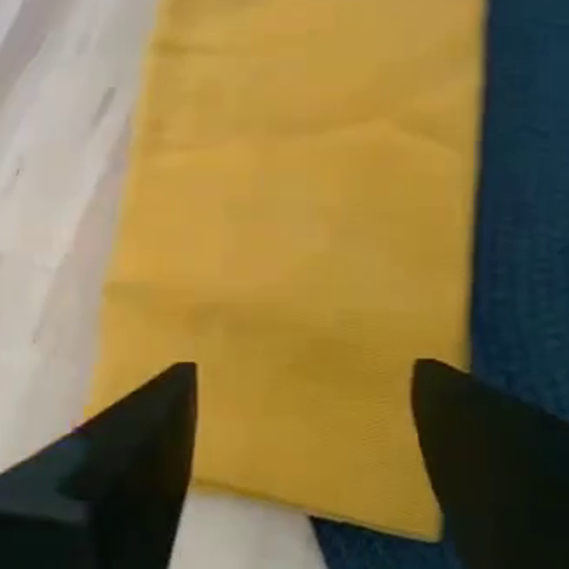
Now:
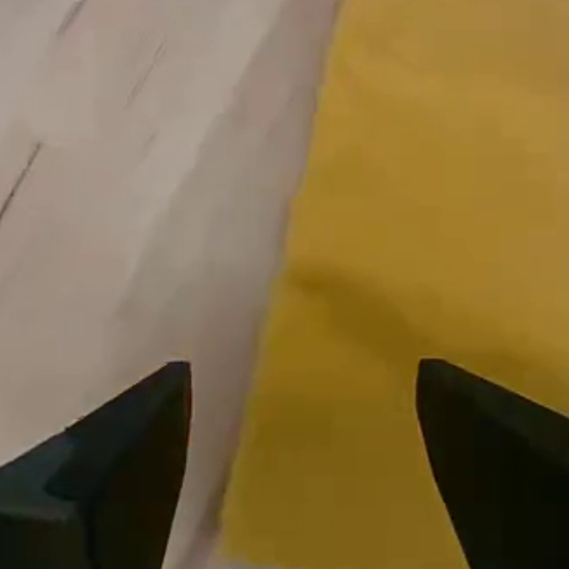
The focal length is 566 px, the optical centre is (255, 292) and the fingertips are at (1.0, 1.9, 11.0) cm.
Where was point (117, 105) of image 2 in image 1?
[32, 222]
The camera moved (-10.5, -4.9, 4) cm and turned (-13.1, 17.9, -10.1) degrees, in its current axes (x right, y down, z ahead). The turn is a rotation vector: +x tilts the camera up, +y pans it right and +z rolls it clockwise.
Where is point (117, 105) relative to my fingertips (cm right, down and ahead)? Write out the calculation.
Match in image 1: (32, 222)
Lens distortion: small
Corrected for the turn = (32, 222) rotated by (13.1, -17.9, 10.1) degrees = (-203, -16)
Disparity in x = -203 - 117 = -320 px
Pixels from centre = -203 - 255 = -458 px
Depth = (focal length · move right - pixels from centre · move ahead) / disparity = (566 · (-10.5) - (-458) · 4) / (-320) = (-5943 - (-1832)) / (-320) = -4111 / (-320) = 12.8 cm
Right of the camera = (x - centre x) · depth / focal length = (117 - 255) · 12.8 / 566 = -3.1 cm
Down from the camera = (y - centre y) · depth / focal length = (105 - 292) · 12.8 / 566 = -4.2 cm
From the fingertips = (right, down, depth) - fingertips = (-3.1, -4.2, 12.8) - (1.0, 1.9, 11.0) = (-4.1, -6.1, 1.8) cm
Would closing now pinch that exact spot? no
